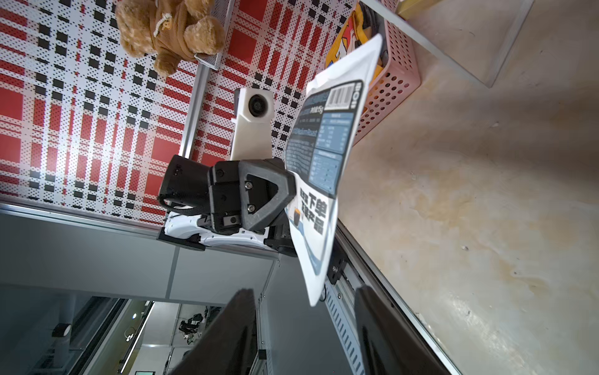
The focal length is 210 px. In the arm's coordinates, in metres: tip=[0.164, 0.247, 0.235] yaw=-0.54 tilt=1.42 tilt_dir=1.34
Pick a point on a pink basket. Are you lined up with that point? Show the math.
Pink basket: at (386, 84)
Spot straight below the gripper: (555, 348)
Gap right in the picture ≈ 0.019 m (measured in the arm's xy plane; from this camera angle, the point appears left of the landing spot)
Gap up in the picture ≈ 0.355 m
Picture right, in the arm's axes = (cos(yaw), sin(yaw)) = (cos(-0.54), sin(-0.54)) = (0.858, -0.514)
Picture up, in the arm's axes = (-sin(yaw), cos(yaw)) = (0.514, 0.858)
Move = gap right × picture right + gap up × picture up = 0.019 × (0.858, -0.514) + 0.355 × (0.514, 0.858) = (0.199, 0.295) m
Goal = tip + move = (0.164, 0.247) + (0.199, 0.295) = (0.363, 0.542) m
Length of the move = √(0.199² + 0.295²) = 0.356 m
Lined up (within 0.02 m)? 0.356 ≥ 0.02, so no
